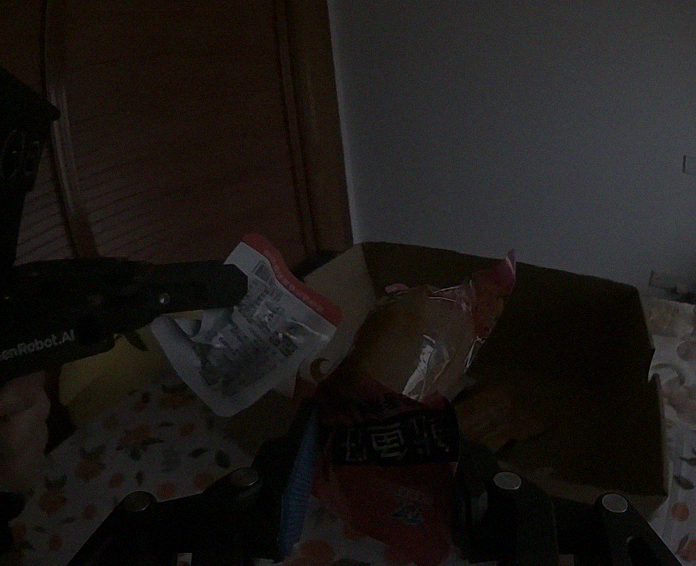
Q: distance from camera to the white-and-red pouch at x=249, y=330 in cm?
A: 16.8 centimetres.
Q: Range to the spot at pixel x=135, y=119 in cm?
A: 67.0 centimetres.
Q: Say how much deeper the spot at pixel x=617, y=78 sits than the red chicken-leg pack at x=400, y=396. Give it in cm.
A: 104.8 centimetres.
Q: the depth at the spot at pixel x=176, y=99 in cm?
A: 74.5 centimetres.
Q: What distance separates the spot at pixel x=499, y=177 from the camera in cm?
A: 171.3 centimetres.
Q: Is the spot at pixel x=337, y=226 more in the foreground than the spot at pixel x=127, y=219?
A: No.
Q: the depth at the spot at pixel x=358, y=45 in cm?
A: 180.3 centimetres.
